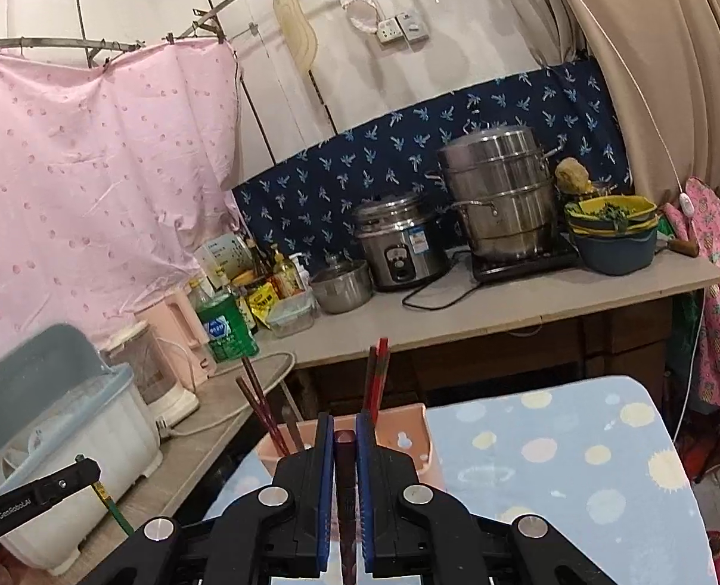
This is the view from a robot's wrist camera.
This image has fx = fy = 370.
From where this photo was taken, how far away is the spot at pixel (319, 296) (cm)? 109.8
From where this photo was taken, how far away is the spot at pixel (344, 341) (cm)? 88.1
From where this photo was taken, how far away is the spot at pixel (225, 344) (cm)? 93.9
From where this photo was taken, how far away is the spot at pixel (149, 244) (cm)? 97.9
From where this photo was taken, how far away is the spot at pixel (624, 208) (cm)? 65.3
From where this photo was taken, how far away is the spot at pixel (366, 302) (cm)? 109.7
